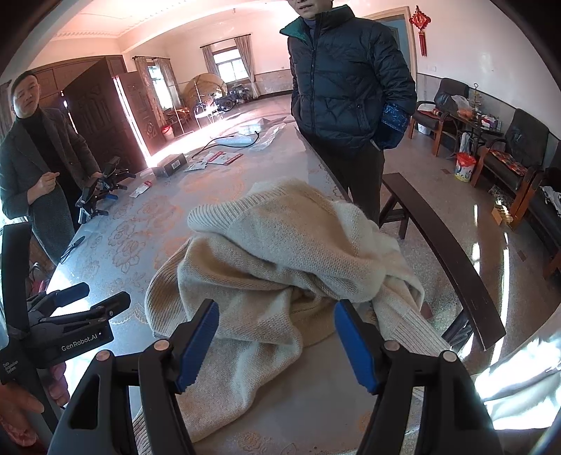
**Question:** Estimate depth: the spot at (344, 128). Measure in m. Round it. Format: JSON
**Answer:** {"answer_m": 0.58}

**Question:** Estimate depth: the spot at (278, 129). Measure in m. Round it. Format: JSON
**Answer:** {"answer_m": 0.77}

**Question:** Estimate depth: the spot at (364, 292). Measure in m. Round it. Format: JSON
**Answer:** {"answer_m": 0.20}

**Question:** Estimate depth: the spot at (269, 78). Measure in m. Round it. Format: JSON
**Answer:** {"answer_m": 5.27}

